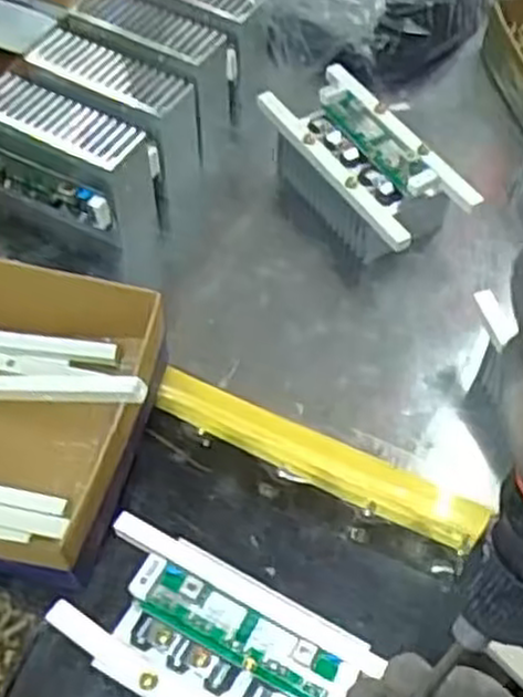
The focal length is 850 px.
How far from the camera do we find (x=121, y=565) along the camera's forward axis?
1.634 feet

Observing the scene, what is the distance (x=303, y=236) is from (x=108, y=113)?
0.584 feet

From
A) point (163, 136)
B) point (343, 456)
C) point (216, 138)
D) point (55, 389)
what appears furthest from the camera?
point (216, 138)

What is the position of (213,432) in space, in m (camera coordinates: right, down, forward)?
(-0.031, 0.055, 0.556)

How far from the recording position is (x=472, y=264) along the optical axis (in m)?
0.653

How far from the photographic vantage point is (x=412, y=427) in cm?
56.6

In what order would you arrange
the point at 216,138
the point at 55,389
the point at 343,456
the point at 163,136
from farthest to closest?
the point at 216,138
the point at 163,136
the point at 343,456
the point at 55,389

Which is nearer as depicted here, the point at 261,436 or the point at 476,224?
the point at 261,436

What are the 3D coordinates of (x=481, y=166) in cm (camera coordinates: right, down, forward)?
(19.2, -15.8, 73.9)

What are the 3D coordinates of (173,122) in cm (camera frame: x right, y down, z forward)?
(-6.4, -16.5, 63.8)

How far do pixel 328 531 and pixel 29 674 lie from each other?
0.618 ft

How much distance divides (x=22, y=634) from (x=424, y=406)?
0.957 ft

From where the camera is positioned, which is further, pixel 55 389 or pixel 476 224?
pixel 476 224

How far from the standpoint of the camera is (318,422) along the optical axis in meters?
0.565

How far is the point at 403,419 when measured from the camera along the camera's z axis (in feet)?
1.868

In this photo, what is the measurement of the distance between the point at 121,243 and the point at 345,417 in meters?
0.218

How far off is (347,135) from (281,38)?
4.84 inches

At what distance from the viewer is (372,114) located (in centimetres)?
66.3

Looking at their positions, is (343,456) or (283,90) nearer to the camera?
(343,456)

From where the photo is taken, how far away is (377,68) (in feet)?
2.498

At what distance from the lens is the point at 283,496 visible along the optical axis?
52.9 centimetres

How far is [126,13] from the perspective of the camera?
67.5 centimetres

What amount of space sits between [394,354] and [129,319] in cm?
18.8
